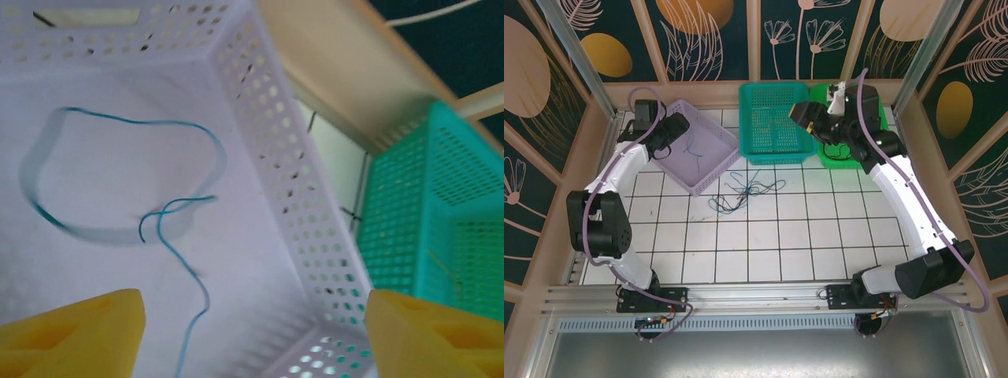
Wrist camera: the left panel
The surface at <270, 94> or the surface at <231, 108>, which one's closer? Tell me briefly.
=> the surface at <270, 94>
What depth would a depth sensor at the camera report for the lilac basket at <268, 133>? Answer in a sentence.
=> The camera is 29.3 centimeters from the lilac basket at <268, 133>.
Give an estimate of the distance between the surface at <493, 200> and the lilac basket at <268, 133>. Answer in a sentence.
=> That's roughly 38.4 centimeters.
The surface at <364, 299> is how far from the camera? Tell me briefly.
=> Looks like 26.8 centimeters.
